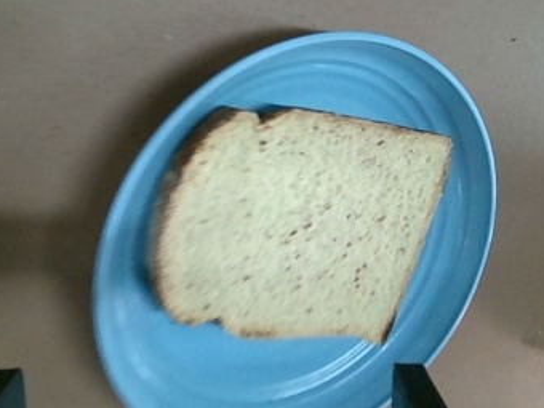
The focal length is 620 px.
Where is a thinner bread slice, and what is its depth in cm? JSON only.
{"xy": [295, 220], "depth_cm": 26.8}
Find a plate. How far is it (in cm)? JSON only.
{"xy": [223, 396], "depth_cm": 28.3}
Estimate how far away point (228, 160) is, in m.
0.244
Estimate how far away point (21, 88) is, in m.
0.218
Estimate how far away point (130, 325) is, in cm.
24.5
